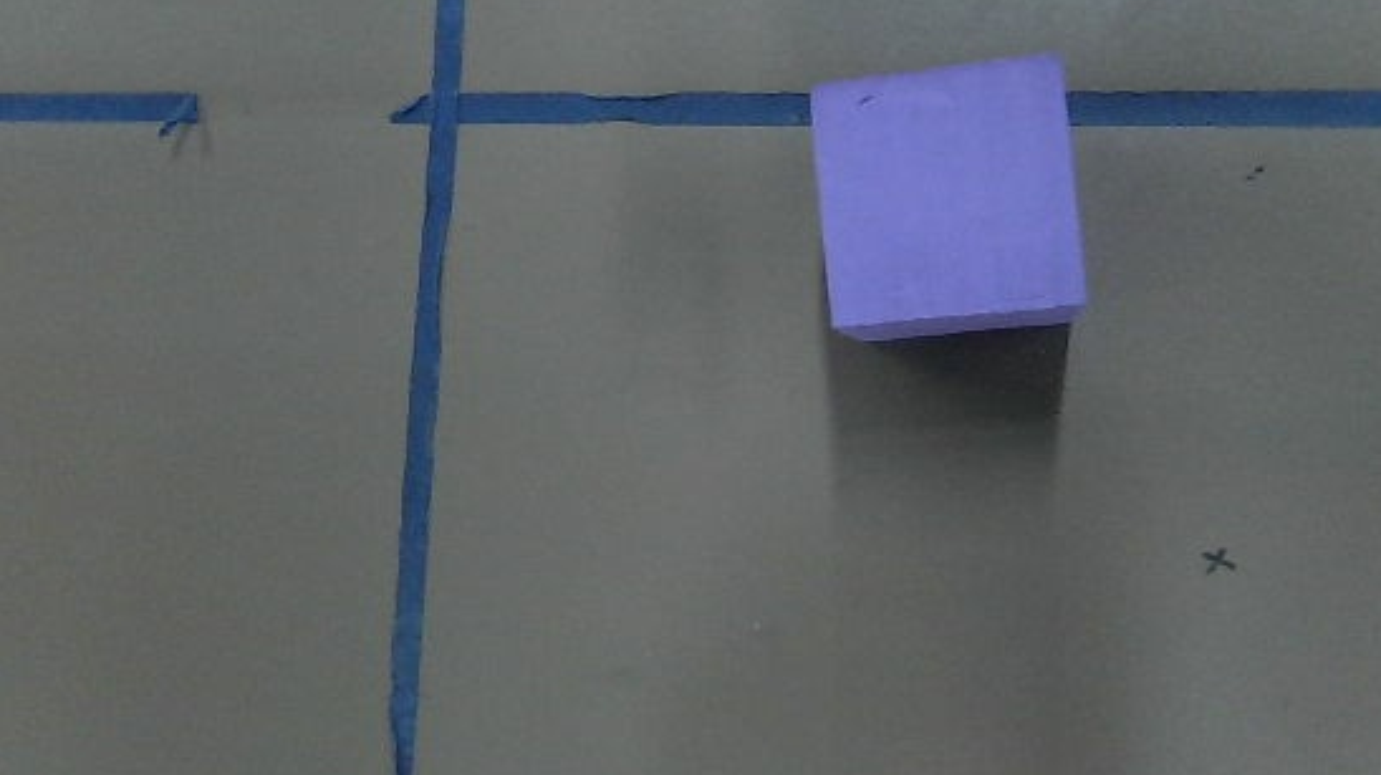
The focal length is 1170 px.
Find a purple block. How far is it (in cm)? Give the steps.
Position in the image: (945, 165)
Edge pixels: (820, 213), (1074, 187)
Span in pixels = √((1074 − 820)² + (213 − 187)²) = 255 px
Physical span ≈ 6.0 cm
Distance from the camera = focal length × physical span / span in pixels = 1170 × 6.0 / 255 = 27.5 cm
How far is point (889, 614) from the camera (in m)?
0.335
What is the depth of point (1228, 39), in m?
0.323
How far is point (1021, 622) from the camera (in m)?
0.327
